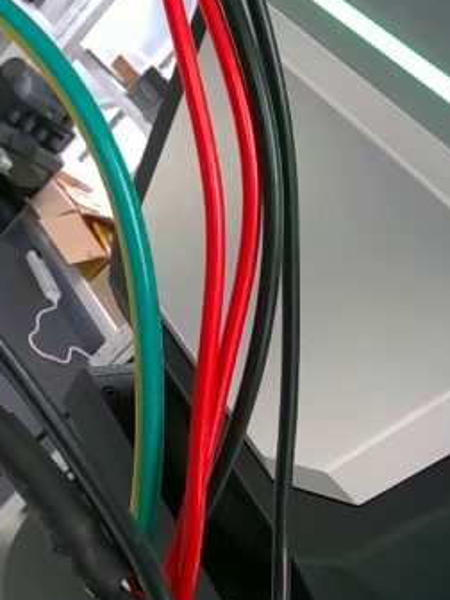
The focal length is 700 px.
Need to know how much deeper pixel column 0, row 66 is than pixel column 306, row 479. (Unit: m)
around 2.72 meters
